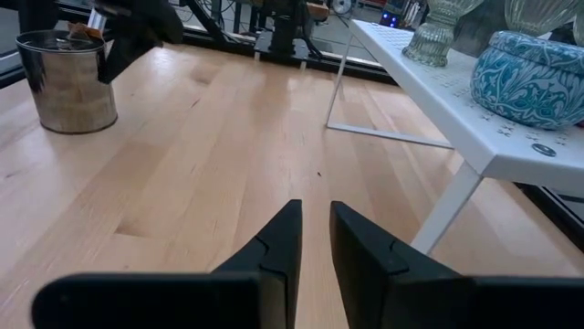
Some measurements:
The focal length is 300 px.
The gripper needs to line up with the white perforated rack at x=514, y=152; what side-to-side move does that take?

8.7 centimeters to the right

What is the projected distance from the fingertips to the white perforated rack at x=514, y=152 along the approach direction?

2.6 centimeters

